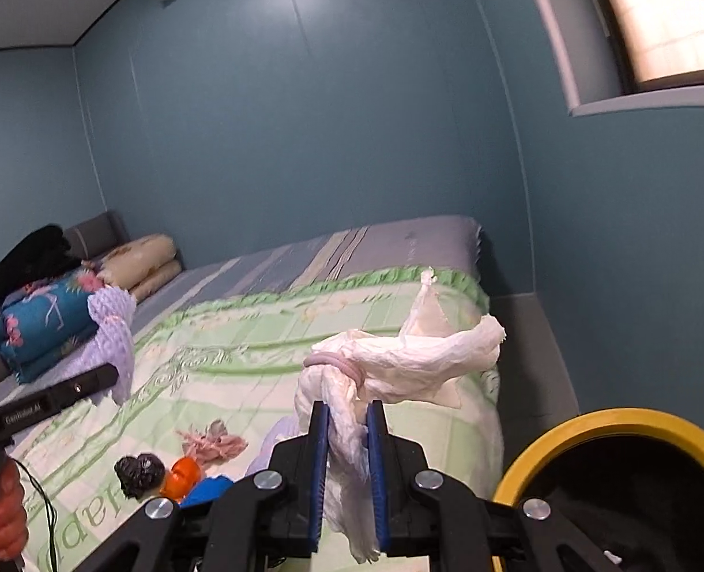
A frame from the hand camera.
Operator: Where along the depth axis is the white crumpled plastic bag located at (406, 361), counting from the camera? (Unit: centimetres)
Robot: 12.6 centimetres.
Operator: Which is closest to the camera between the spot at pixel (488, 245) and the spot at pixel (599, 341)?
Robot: The spot at pixel (599, 341).
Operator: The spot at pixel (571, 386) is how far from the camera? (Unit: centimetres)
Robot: 100.5 centimetres.
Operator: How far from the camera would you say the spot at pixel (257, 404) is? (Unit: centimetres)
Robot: 54.2 centimetres.
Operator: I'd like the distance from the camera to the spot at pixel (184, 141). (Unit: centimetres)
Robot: 185.4 centimetres.
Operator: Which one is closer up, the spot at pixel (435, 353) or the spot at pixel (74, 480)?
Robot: The spot at pixel (435, 353).
